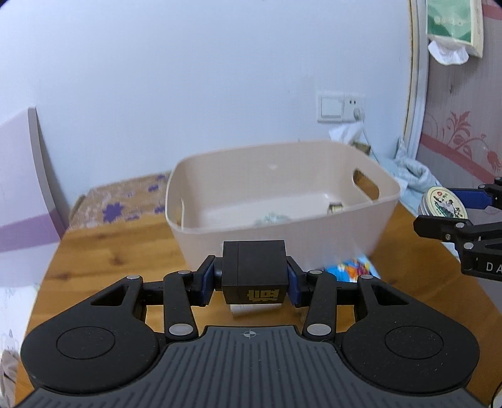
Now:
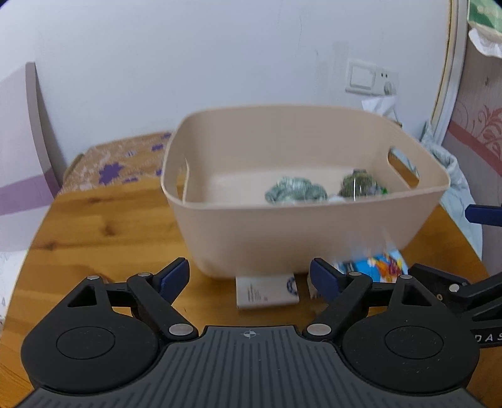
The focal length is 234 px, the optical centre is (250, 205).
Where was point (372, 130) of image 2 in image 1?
[337, 157]
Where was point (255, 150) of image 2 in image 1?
[237, 186]
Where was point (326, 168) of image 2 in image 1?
[301, 195]
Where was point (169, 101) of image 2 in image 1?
[161, 146]
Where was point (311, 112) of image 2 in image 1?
[282, 149]
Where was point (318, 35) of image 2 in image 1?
[288, 75]
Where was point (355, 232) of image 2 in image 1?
[318, 242]
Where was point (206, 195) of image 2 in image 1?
[199, 227]
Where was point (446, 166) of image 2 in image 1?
[419, 177]
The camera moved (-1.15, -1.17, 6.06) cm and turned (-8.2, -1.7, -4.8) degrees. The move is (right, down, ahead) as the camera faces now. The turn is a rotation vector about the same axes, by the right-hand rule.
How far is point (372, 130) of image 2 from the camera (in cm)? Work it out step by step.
In image 1: (337, 157)
Lens distortion: too large to triangulate
Estimated depth ≈ 31.8 cm
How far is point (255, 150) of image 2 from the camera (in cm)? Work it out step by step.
In image 1: (237, 186)
Lens distortion: small
Corrected for the turn = (237, 186) rotated by (8.2, 1.7, 4.8) degrees = (247, 151)
Shift in x = 247 - 255 = -8 px, too small to triangulate
Estimated depth ≈ 34.2 cm
